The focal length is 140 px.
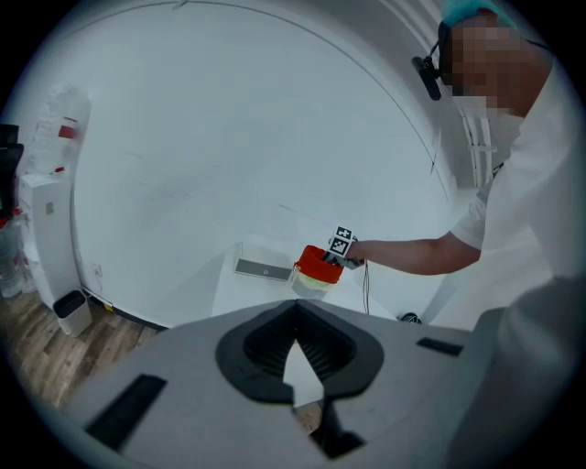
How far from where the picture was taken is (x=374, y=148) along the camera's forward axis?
0.70 m

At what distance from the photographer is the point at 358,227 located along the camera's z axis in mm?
821

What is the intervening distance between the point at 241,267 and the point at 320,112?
31.73 inches

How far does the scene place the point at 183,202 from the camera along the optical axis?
1.580ft

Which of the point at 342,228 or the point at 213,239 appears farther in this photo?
the point at 213,239

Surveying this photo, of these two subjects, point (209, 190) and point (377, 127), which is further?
point (377, 127)

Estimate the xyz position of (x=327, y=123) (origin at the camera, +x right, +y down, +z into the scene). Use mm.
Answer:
(160, -554, 572)

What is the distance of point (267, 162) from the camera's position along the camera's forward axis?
0.55 m

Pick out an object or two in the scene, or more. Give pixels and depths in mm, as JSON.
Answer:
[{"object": "container", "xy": [317, 267], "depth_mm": 483}]

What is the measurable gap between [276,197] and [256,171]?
0.461ft

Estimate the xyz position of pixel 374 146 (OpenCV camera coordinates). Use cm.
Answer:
(47.7, -53.4, 68.9)

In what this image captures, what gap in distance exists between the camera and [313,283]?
18.99 inches

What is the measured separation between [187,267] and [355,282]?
3.466 feet

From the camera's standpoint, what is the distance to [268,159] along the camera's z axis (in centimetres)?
55.0

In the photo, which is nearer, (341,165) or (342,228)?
(342,228)

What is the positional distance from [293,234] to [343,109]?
0.73 metres

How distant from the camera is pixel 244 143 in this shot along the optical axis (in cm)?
49.6

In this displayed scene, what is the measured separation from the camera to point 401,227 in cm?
98.5
